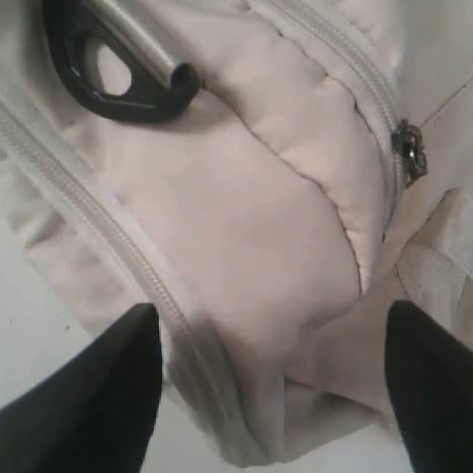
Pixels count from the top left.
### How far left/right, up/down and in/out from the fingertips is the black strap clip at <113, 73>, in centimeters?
left by 4.3 / up by 5.7 / forward by 4.0

